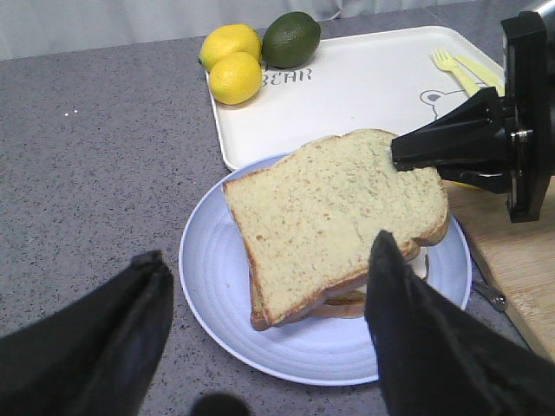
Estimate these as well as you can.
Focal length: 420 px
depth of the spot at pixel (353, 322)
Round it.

31 centimeters

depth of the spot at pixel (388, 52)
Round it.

62 centimeters

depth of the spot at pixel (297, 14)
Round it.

57 centimeters

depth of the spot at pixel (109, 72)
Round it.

61 centimeters

